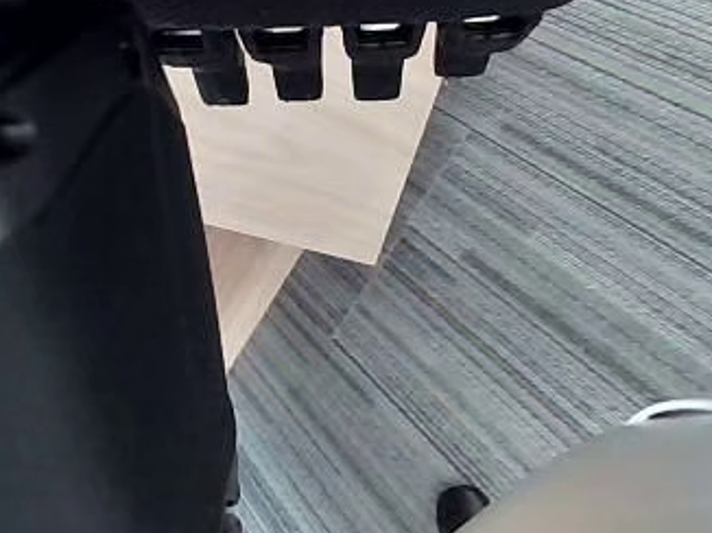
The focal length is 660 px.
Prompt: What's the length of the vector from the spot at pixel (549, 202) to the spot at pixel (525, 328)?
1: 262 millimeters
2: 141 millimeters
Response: 2

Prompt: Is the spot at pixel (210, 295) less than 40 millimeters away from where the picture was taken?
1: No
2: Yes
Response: 1

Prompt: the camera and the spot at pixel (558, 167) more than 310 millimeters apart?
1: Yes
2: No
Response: 1

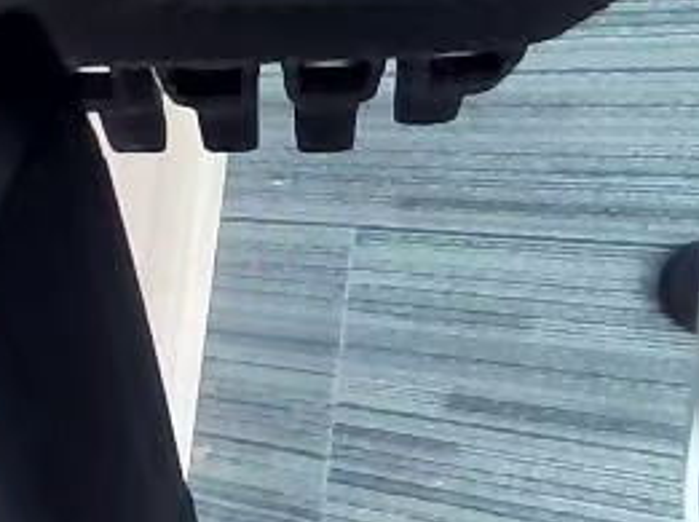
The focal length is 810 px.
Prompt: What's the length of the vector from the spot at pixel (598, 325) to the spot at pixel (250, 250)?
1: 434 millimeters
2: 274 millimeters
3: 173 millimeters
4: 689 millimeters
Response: 2

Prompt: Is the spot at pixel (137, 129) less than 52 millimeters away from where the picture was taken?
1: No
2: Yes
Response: 1

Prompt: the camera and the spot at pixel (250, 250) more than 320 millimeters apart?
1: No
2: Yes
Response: 2

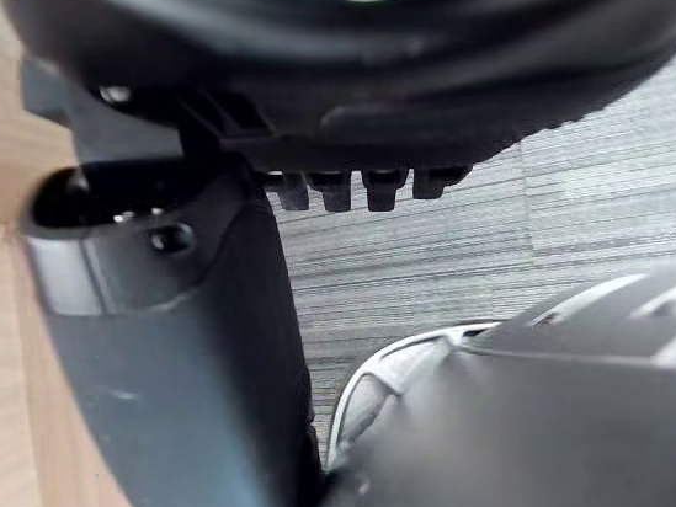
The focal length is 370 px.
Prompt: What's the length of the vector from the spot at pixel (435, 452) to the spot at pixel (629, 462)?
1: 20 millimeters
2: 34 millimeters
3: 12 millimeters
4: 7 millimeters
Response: 2

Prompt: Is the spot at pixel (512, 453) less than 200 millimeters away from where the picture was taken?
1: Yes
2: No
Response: 1

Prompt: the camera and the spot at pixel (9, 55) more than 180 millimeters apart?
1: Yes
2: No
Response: 1

